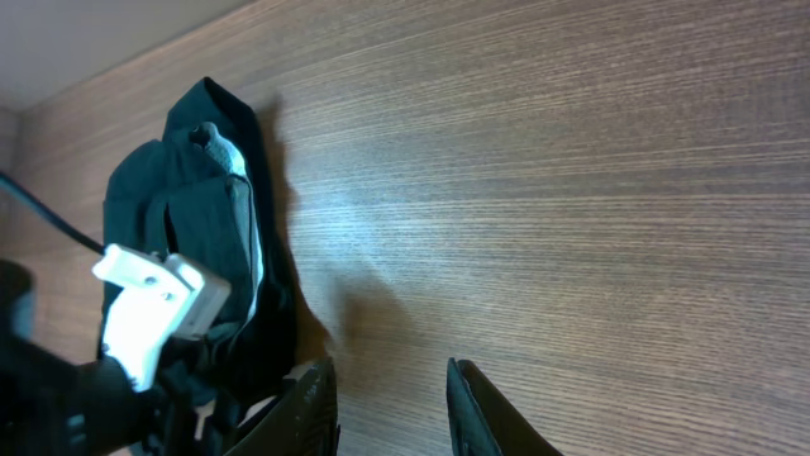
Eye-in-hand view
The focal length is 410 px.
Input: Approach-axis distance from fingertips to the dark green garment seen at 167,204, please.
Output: 30 centimetres
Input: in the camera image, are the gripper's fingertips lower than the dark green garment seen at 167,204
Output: Yes
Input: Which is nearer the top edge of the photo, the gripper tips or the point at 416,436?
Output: The gripper tips
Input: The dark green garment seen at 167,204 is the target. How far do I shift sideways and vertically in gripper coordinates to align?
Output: Left 23 centimetres / down 7 centimetres
